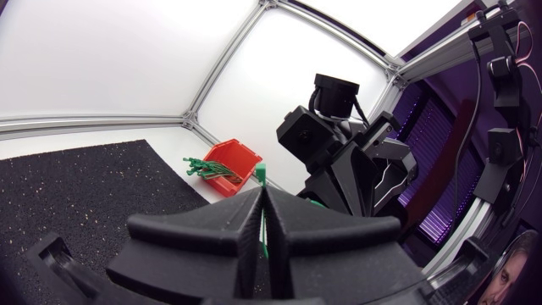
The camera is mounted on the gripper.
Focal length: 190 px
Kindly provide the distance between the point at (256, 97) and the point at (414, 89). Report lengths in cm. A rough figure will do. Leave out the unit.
255
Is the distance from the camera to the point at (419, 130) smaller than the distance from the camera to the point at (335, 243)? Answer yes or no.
No
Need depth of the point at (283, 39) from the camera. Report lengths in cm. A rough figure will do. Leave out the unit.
80
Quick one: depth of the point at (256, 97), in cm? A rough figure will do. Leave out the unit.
85
